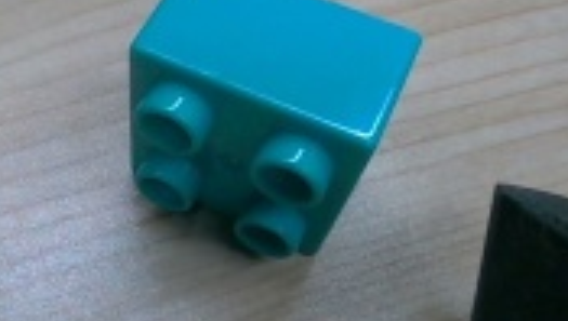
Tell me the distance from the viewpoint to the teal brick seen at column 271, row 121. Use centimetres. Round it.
Roughly 9 cm.
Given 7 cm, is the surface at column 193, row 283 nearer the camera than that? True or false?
false
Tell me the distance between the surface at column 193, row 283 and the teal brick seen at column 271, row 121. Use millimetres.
My estimate is 32 mm.
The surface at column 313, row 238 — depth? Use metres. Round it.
Maybe 0.10 m.
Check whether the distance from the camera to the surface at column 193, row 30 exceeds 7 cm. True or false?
true
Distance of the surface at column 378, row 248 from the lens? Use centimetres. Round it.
Looks like 11 cm.
